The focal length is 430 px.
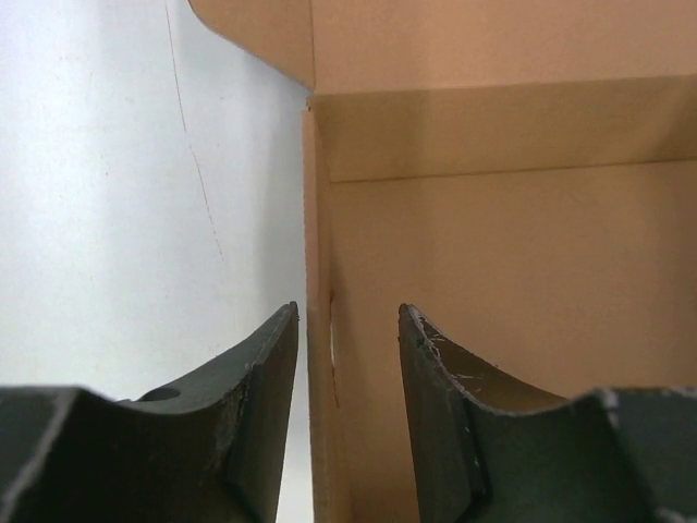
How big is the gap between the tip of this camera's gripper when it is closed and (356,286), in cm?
8.4

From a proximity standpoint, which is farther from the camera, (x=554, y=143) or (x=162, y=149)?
(x=162, y=149)

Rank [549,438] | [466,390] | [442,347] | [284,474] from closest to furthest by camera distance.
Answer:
[549,438] < [466,390] < [442,347] < [284,474]

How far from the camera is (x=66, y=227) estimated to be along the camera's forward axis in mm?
239

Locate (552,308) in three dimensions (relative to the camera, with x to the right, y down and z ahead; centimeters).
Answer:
(10.9, 2.4, 23.1)

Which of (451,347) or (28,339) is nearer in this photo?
(451,347)

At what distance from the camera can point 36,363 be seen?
0.779ft

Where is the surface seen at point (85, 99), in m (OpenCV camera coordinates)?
(-0.152, -0.094, 0.241)

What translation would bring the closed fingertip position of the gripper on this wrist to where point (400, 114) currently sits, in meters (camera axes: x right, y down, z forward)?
(0.022, -0.080, 0.027)

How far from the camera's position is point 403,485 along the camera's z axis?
0.733 ft

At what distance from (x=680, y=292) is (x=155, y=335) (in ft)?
0.961

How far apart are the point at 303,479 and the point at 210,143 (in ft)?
0.648

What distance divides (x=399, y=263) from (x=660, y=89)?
5.40 inches

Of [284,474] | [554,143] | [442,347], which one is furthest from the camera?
[284,474]

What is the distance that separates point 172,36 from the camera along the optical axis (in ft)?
0.793

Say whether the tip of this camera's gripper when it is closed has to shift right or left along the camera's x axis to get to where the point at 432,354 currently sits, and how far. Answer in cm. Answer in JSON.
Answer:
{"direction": "right", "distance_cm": 2.1}

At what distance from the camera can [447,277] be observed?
0.234m

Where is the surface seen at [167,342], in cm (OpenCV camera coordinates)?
(-10.4, 4.4, 23.9)

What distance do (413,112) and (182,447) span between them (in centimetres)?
15.7

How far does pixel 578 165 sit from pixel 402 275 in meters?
0.116

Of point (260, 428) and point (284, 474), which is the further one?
point (284, 474)

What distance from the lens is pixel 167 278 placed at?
239 millimetres

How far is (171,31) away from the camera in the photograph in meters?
0.242

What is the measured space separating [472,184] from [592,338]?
4.19 inches

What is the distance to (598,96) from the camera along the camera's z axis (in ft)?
0.567

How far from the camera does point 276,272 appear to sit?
0.240 meters

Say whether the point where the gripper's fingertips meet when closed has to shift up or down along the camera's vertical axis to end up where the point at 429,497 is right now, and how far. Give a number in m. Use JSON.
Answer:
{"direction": "down", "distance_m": 0.036}
